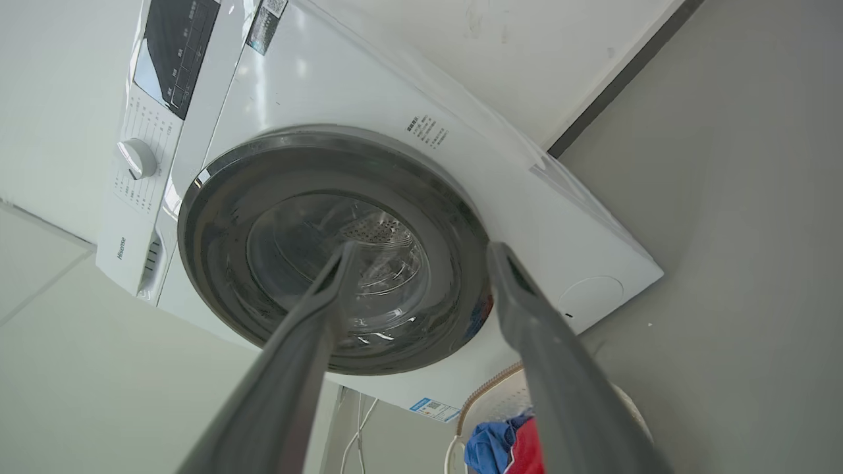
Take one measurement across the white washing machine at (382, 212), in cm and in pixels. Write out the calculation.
Real size ≈ 82.9 cm
Endpoints: (125, 113), (620, 304)
Size in pixels = √((620 - 125)² + (304 - 113)²) = 531 px
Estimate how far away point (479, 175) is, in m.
0.443
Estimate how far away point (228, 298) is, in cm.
55.2
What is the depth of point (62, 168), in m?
1.101
